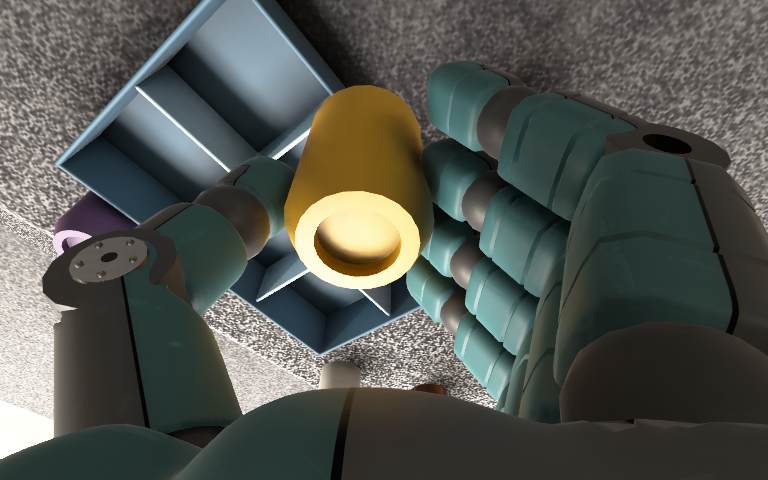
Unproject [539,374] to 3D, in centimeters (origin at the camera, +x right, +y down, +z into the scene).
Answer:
(3.1, 2.6, 8.1)

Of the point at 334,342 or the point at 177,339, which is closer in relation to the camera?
the point at 177,339

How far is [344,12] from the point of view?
0.30 m

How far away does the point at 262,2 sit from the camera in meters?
0.27

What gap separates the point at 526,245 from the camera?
120 mm

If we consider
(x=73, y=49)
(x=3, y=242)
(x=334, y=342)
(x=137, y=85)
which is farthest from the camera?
(x=3, y=242)

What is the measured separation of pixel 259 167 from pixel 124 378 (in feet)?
0.30

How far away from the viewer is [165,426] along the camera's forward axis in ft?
0.25

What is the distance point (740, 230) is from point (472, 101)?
78mm

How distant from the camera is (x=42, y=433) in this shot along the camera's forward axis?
236.5cm

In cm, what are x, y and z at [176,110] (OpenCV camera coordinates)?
(-15.2, -9.5, 30.5)

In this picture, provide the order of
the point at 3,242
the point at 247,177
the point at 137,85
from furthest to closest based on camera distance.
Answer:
the point at 3,242, the point at 137,85, the point at 247,177

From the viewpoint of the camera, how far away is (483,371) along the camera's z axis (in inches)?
6.24

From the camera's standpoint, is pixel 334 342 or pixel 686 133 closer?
pixel 686 133

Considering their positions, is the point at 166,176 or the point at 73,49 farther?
the point at 166,176

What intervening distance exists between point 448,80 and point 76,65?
1.121 feet

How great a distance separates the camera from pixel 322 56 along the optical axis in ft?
1.05

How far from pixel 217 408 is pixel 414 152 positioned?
11.2cm

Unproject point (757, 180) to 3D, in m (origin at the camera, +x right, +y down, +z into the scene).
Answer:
(0.342, -0.055, 0.380)

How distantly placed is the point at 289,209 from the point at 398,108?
0.240 feet

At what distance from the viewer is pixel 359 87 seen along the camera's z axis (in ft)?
0.63

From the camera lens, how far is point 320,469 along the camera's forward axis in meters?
0.03

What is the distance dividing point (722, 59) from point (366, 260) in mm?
341
